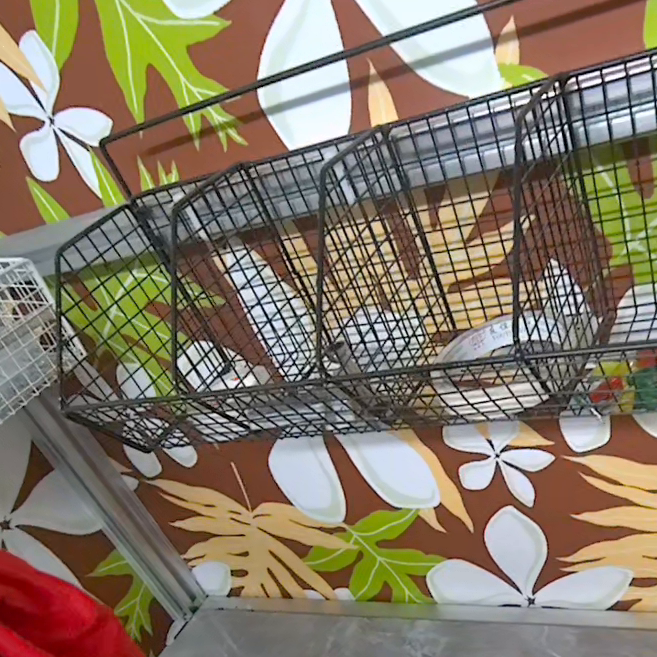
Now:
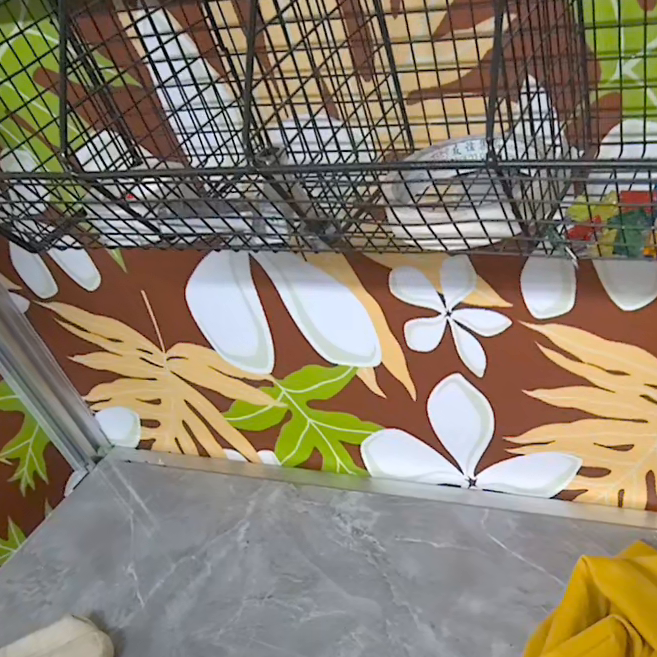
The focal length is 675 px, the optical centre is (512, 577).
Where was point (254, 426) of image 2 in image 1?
[330, 567]
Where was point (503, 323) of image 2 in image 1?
[547, 459]
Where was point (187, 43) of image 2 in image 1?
[268, 272]
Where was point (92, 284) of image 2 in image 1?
[190, 462]
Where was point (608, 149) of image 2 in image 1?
[624, 312]
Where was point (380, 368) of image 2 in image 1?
[439, 507]
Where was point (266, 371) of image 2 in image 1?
[339, 519]
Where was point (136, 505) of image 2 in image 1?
[229, 649]
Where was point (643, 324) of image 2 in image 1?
out of view
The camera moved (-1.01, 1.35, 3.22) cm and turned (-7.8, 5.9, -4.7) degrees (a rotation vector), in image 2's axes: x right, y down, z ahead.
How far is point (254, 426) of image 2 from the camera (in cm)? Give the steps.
Same point in image 1: (330, 567)
Lens distortion: small, but non-square pixels can throw off triangulation
Depth ≈ 70.2 cm
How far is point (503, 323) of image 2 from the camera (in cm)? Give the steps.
Same point in image 1: (547, 459)
Lens distortion: small, but non-square pixels can throw off triangulation
Depth ≈ 52.6 cm
